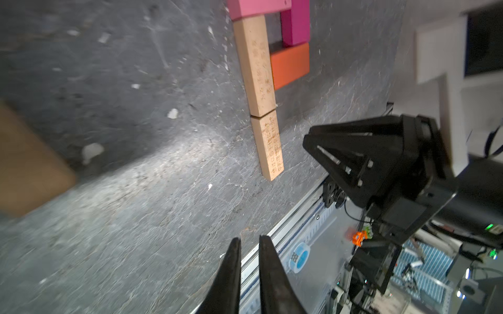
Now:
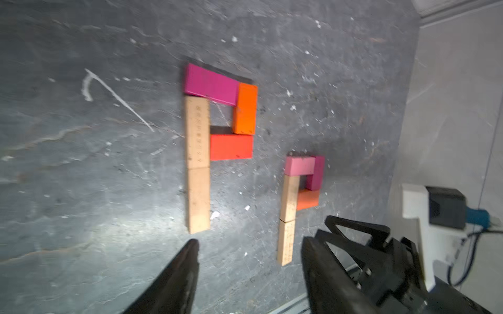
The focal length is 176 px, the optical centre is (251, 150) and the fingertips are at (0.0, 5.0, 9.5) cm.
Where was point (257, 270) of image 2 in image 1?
[239, 197]
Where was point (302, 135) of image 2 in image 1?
out of view
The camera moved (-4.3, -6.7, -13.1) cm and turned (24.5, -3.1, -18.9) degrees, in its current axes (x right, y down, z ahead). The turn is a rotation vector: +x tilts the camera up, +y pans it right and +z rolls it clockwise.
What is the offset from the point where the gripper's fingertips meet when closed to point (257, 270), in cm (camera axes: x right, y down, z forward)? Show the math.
Match in image 1: (239, 197)
Lens distortion: small
Without the rotation = (239, 197) rotated by (-24.5, 3.1, 18.9) degrees = (214, 285)
Shift in x = 214 - 257 = -43 px
Pixels from centre = 214 - 251 = -37 px
Depth = (focal length * move right - pixels from centre * move ahead) / shift = (176 * (-4.3) - (-37) * (-13.1)) / (-43) = (-756.8 - 484.7) / (-43) = -1241.5 / (-43) = 28.9 cm
Right of the camera ≈ 1.0 cm
Down from the camera ≈ 18.6 cm
Offset = (right, down, depth) - fingertips = (1.0, 18.6, 28.9) - (0.0, 5.0, 9.5) = (1.0, 13.6, 19.4) cm
Would closing now pinch that exact spot? no
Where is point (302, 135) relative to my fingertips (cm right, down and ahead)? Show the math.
Match in image 1: out of view, so can't triangulate
Estimated depth ≈ 31.3 cm
Right of the camera ≈ 9.2 cm
Down from the camera ≈ -2.5 cm
Offset = (right, down, depth) - fingertips = (9.2, -2.5, 31.3) - (0.0, 5.0, 9.5) = (9.2, -7.5, 21.8) cm
Would closing now pinch that exact spot? no
